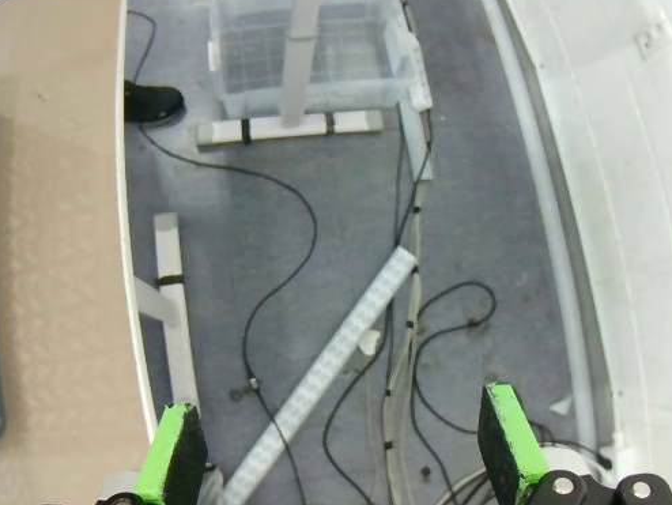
pixel [196, 346] camera distance	117 centimeters
depth reading for pixel [561, 170]	133 centimeters
pixel [12, 354] depth from viewpoint	31 centimeters
more distant of pixel [663, 316] / pixel [278, 68]	Pixel [278, 68]
